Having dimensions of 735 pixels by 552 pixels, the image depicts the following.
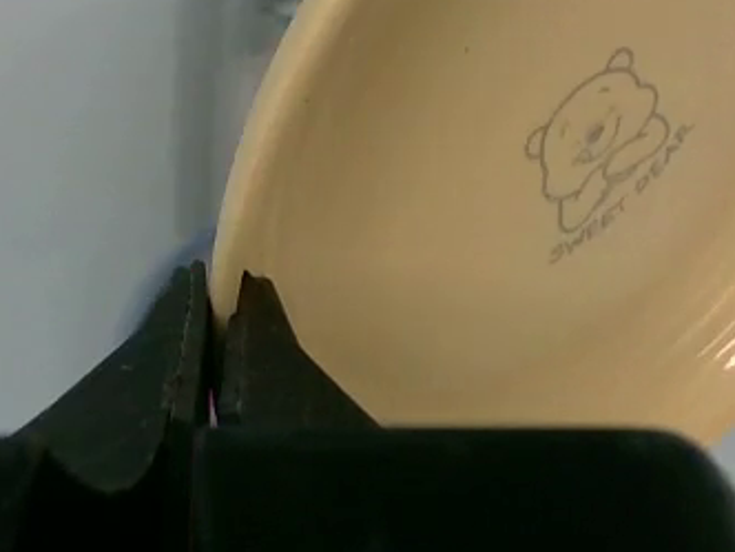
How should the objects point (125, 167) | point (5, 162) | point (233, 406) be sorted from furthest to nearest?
1. point (125, 167)
2. point (5, 162)
3. point (233, 406)

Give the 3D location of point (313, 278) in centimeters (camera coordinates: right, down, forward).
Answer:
(-1.0, 0.0, 15.2)

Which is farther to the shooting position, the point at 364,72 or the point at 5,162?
the point at 5,162

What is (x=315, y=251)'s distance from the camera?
150mm

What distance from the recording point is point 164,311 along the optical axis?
120mm

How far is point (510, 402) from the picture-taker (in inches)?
8.09

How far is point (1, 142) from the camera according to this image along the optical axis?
54.7 cm

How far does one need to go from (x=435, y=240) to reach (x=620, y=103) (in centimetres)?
4.7

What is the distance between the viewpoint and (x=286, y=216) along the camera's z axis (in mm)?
138

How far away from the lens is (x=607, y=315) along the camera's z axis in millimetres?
214

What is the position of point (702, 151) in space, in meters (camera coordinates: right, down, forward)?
(0.073, -0.028, 0.198)

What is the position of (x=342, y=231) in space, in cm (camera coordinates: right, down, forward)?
(-0.5, -0.8, 15.1)

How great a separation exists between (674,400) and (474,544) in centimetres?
20.5

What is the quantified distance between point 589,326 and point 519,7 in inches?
3.56

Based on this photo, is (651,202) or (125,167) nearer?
(651,202)

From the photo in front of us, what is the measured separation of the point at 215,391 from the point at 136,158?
57.7cm

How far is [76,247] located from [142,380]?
21.20 inches

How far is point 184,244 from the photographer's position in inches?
27.10

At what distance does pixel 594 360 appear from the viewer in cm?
21.6

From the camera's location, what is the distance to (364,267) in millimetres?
160

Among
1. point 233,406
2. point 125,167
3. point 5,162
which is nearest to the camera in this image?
point 233,406

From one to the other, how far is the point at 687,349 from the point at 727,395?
0.051ft

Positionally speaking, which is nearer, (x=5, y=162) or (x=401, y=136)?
(x=401, y=136)
